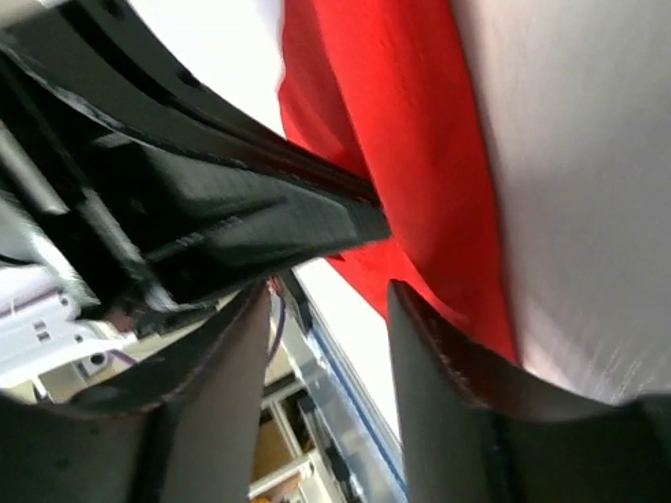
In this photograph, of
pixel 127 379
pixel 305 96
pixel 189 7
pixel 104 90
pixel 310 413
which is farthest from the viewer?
pixel 310 413

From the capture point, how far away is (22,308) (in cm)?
43.3

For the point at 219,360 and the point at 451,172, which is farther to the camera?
the point at 451,172

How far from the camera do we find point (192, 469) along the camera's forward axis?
7.3cm

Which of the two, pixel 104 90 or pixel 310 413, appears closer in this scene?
pixel 104 90

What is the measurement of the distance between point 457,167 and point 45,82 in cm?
10.7

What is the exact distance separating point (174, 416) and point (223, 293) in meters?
0.116

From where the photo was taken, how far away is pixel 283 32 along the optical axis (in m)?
0.198

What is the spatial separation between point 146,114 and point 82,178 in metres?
0.027

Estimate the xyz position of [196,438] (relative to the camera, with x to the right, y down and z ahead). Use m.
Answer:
(-0.019, 0.026, 0.075)

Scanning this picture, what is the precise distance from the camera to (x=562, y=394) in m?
0.074

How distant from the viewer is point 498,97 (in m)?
0.103

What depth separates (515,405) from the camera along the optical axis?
68mm

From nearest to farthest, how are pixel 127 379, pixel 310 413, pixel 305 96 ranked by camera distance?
pixel 127 379
pixel 305 96
pixel 310 413

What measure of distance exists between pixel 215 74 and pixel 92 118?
0.877 feet

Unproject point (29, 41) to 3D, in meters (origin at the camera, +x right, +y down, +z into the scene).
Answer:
(-0.079, -0.054, 0.135)

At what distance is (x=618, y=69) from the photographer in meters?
0.075

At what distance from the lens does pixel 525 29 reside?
0.290ft

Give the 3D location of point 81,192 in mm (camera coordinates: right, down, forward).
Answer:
(-75, -18, 155)

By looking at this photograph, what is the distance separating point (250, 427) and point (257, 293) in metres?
0.031

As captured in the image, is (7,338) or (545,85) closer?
(545,85)

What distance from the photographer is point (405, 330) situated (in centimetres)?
12.2

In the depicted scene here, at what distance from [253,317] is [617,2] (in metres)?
0.091
